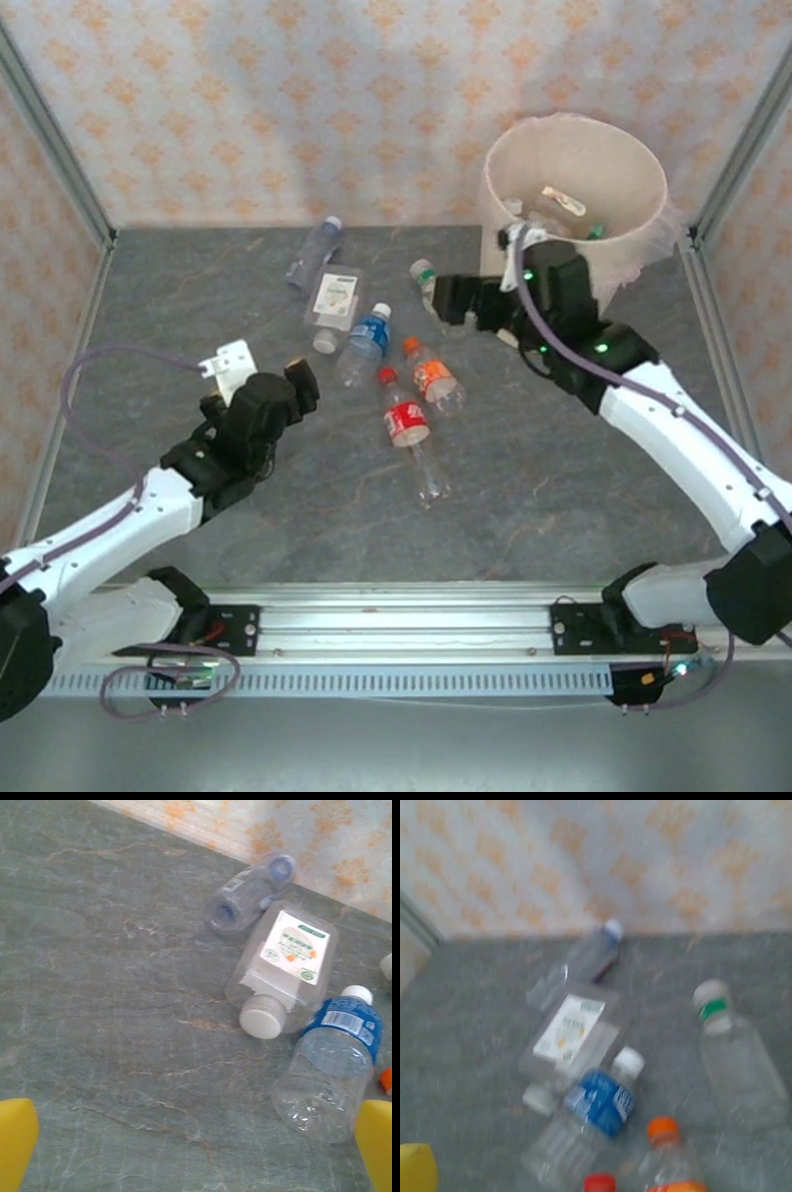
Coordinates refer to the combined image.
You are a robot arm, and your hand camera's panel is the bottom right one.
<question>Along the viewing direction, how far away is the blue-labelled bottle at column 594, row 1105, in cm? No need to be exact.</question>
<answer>It's 36 cm away.</answer>
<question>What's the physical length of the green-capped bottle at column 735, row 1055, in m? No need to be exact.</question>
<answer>Roughly 0.16 m.</answer>
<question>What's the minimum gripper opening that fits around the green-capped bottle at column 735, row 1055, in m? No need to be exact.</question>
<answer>I'd estimate 0.06 m.</answer>
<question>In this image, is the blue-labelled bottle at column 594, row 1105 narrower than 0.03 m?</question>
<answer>No.</answer>
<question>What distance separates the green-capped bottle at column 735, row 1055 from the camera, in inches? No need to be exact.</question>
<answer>14 in from the camera.</answer>
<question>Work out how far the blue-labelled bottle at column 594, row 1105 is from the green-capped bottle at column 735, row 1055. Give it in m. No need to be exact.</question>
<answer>roughly 0.14 m</answer>
